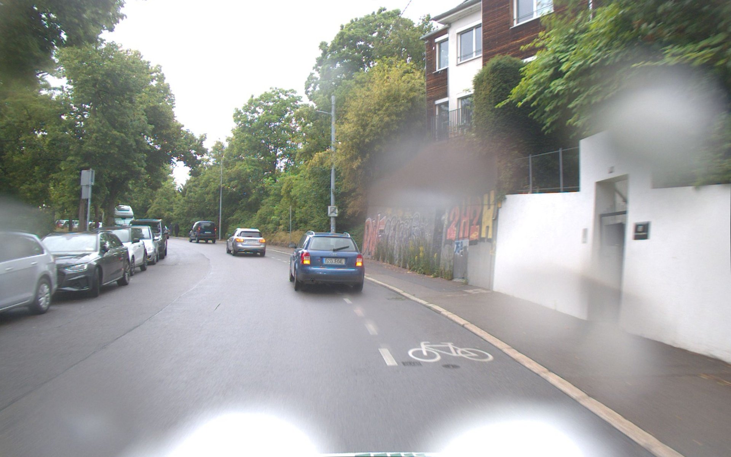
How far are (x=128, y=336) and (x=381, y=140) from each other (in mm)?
22949

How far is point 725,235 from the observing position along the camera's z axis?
733 cm

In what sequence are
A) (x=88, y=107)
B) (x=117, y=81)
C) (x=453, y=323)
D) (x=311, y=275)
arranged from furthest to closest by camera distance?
1. (x=88, y=107)
2. (x=117, y=81)
3. (x=311, y=275)
4. (x=453, y=323)

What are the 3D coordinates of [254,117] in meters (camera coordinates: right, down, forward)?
(-11.35, -9.99, 59.82)

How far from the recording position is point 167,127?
3340 cm

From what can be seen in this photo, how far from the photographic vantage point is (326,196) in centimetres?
3752

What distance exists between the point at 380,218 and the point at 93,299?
55.0ft

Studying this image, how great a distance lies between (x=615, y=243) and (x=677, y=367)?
3.48 meters

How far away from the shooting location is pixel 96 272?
13417 mm

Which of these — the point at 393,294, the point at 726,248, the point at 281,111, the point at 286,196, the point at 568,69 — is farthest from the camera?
the point at 281,111

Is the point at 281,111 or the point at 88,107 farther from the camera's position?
the point at 281,111

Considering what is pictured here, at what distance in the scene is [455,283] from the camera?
17370 millimetres

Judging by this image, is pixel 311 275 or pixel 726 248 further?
pixel 311 275

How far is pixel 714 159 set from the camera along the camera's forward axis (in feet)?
24.2

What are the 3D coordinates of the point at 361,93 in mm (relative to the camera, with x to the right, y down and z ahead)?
(-536, -6357, 31256)

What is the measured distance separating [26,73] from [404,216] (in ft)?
51.0

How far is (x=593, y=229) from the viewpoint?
34.6ft

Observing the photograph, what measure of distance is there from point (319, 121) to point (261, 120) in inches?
759

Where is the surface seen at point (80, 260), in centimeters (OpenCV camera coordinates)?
(-630, 73, 1332)

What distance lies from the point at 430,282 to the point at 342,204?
18913 mm

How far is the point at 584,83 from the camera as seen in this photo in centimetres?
1153

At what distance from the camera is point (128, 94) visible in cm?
2641

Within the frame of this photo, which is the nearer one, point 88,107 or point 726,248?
point 726,248
